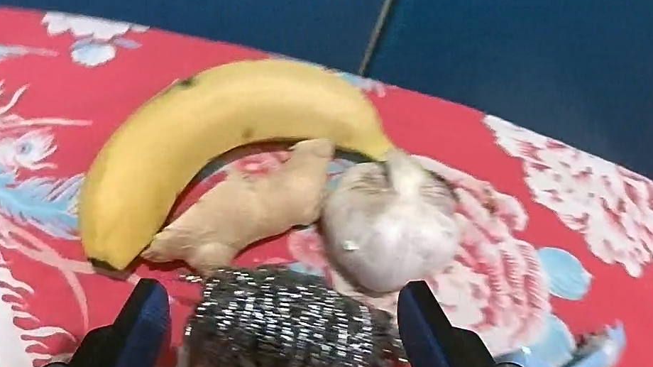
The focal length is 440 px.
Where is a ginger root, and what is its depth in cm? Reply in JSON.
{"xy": [239, 211], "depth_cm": 15.8}
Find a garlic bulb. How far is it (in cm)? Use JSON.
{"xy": [389, 224], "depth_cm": 15.2}
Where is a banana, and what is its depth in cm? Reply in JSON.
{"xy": [231, 106], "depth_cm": 17.9}
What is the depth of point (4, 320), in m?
0.131
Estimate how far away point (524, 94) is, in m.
0.435
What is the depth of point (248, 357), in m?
0.112
